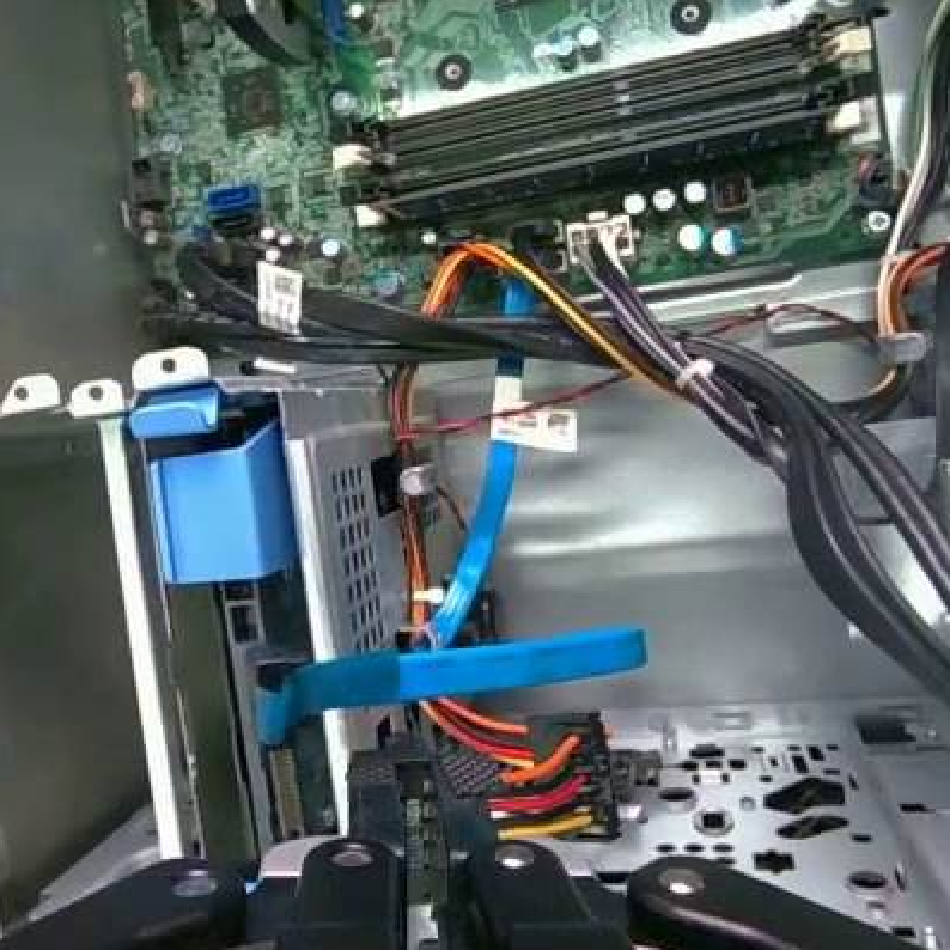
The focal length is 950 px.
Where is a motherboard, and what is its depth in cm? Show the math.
Location: (405, 49)
Edge pixels: (130, 75), (874, 75)
Size in pixels = 874 − 130 = 744 px
True size ≈ 24.1 cm
Depth = focal length × true size / size in pixels = 950 × 24.1 / 744 = 30.8 cm
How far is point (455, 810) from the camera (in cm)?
13.4
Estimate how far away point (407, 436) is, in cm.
26.4
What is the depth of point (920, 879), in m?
0.208
